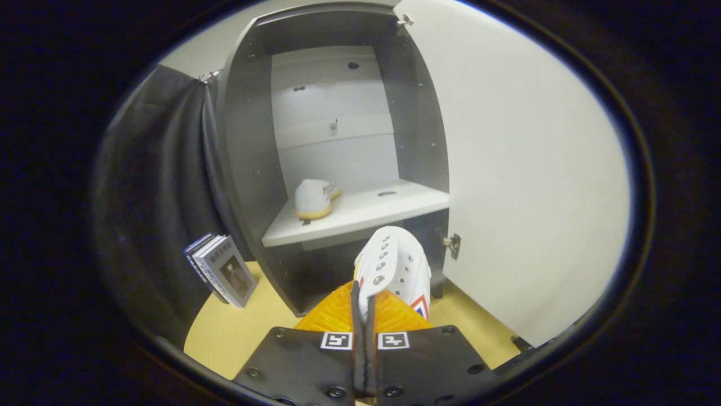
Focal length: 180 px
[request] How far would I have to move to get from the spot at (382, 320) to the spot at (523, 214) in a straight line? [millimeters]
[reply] 214
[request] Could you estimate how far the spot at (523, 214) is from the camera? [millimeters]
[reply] 167
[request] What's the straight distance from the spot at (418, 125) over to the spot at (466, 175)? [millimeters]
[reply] 197
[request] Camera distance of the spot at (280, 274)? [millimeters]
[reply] 294
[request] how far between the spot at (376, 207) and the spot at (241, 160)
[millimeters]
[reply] 243
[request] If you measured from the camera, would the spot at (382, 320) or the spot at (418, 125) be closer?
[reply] spot at (382, 320)
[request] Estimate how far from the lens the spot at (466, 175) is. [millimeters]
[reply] 256
